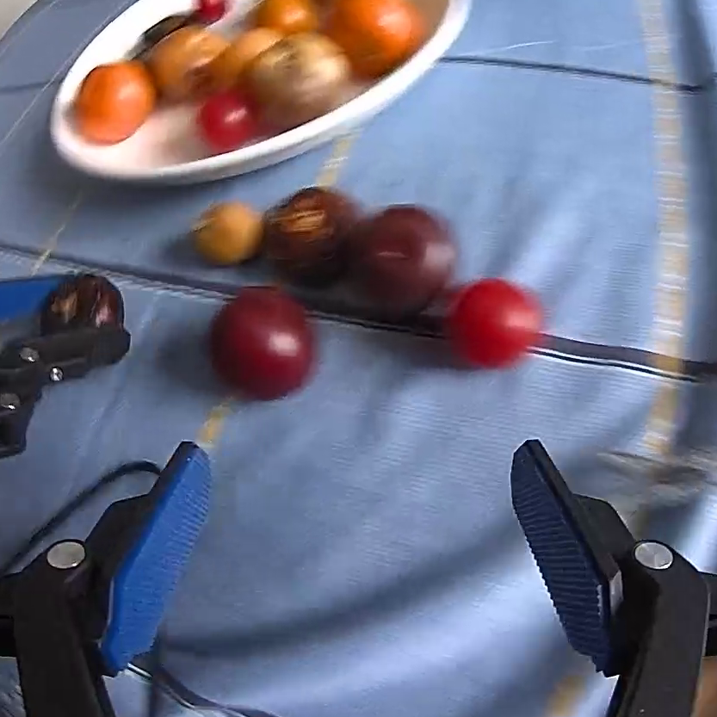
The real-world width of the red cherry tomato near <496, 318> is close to 31 millimeters.
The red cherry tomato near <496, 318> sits 164 millimeters from the camera.
